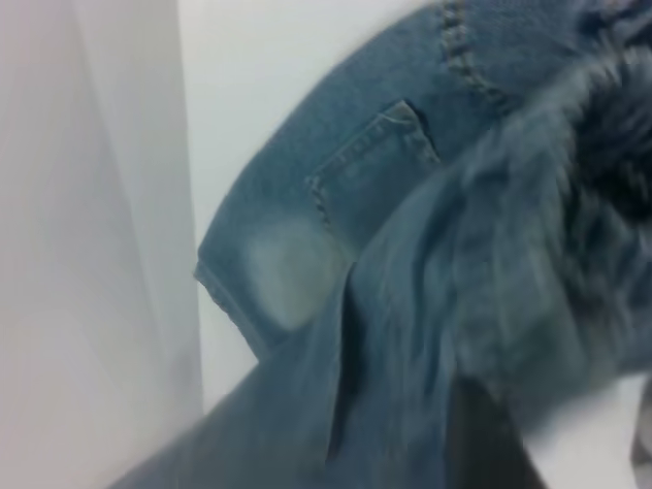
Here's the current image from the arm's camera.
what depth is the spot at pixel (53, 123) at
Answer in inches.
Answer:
17.8 in
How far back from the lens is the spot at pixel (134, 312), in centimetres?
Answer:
69.5 cm
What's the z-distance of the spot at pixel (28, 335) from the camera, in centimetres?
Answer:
60.0 cm
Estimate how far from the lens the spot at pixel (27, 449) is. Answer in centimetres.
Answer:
73.3 cm
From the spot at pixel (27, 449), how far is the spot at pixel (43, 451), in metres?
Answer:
0.032 m
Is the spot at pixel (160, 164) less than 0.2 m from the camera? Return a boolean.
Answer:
false
